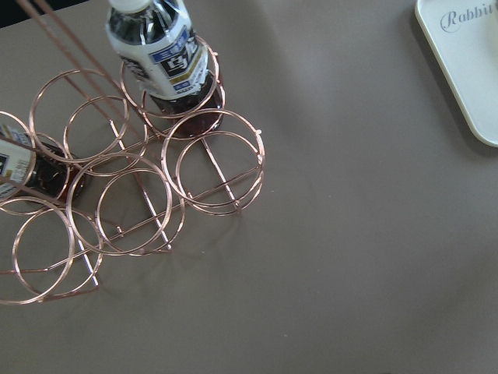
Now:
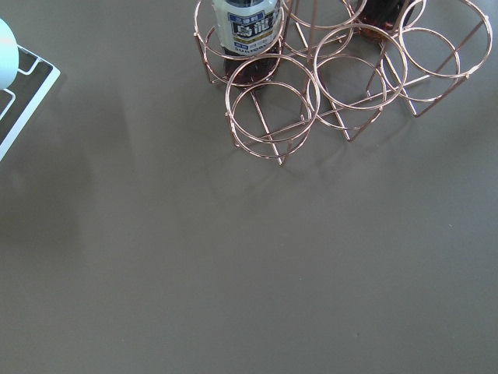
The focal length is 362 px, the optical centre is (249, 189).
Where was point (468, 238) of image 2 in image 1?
[305, 349]
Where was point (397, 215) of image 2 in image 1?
[226, 330]
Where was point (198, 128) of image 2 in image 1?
[8, 250]
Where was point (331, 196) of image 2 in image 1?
[155, 315]
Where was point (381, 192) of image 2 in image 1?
[209, 304]
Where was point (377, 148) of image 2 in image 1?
[203, 255]
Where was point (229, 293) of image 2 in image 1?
out of view
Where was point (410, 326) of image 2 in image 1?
out of view
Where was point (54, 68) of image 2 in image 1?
out of view
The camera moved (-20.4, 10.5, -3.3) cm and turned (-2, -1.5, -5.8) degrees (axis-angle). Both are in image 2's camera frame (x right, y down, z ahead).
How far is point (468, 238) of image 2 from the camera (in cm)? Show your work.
Match in image 1: (305, 349)
Lens distortion: small
Without the rotation = (305, 349) rotated by (2, 1.5, 5.8) degrees = (298, 340)
Parallax in x = 298 − 468 = -170 px
Pixels from centre = 298 − 249 = 49 px
Depth = (focal length × move right − pixels from centre × move ahead) / parallax = (362 × (-20.4) − 49 × (-3.3)) / (-170) = (-7384.8 − (-161.7)) / (-170) = -7223.1 / (-170) = 42.5 cm
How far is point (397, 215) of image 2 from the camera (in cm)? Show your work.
Match in image 1: (226, 330)
Lens distortion: small
Without the rotation = (226, 330) rotated by (2, 1.5, 5.8) degrees = (222, 313)
Parallax in x = 222 − 397 = -175 px
Pixels from centre = 222 − 249 = -27 px
Depth = (focal length × move right − pixels from centre × move ahead) / parallax = (362 × (-20.4) − (-27) × (-3.3)) / (-175) = (-7384.8 − 89.1) / (-175) = -7473.9 / (-175) = 42.7 cm
